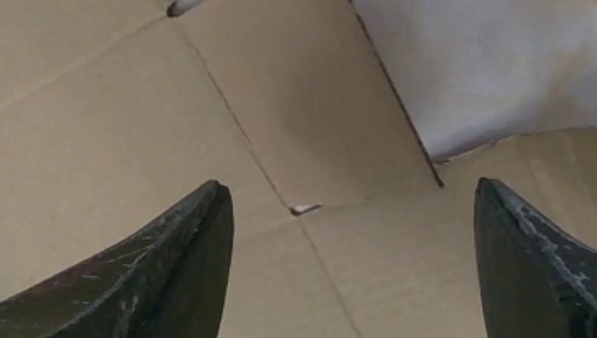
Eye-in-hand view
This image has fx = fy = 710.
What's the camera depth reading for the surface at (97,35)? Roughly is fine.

about 189 millimeters

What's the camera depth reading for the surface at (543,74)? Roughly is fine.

about 152 millimeters

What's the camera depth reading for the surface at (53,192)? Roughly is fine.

about 212 millimeters

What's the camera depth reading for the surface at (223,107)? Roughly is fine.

about 183 millimeters

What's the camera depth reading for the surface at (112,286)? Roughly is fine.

about 93 millimeters

